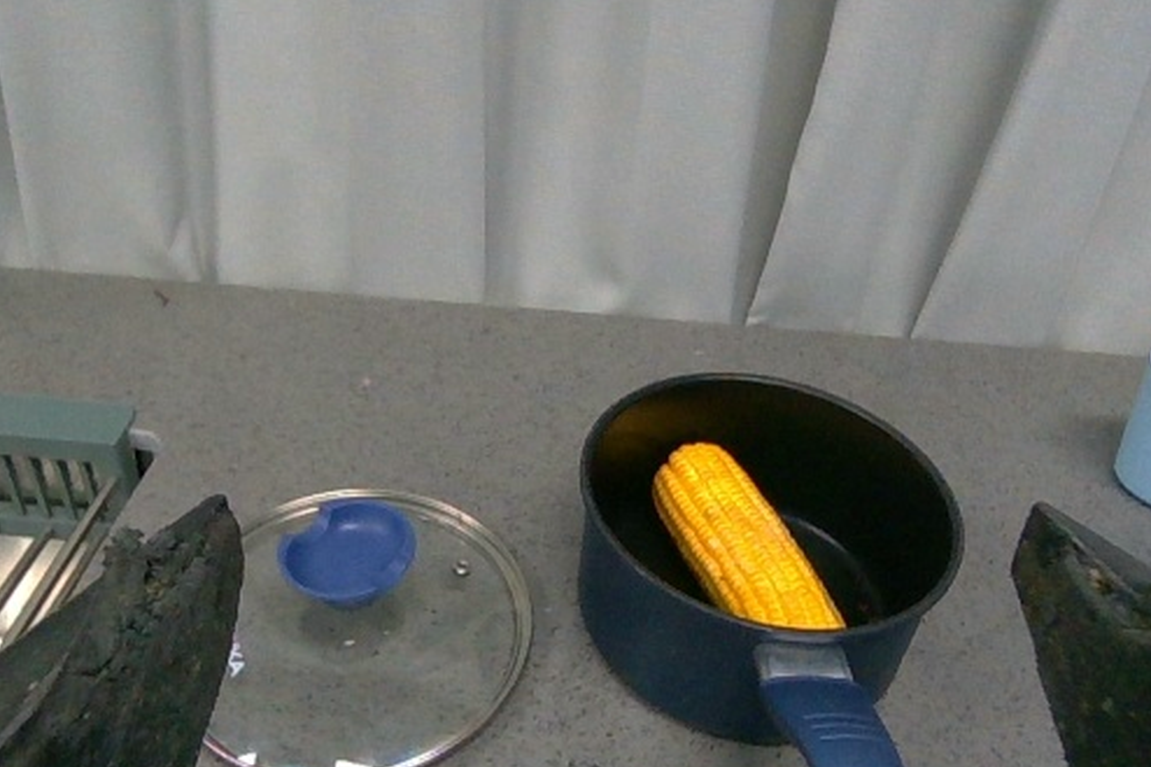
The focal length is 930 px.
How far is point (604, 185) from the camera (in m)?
0.654
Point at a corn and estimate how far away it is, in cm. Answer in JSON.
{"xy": [735, 539], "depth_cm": 42.6}
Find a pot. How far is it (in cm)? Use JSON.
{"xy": [865, 500], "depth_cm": 47.0}
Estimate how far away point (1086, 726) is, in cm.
8.6
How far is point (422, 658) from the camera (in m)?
0.431
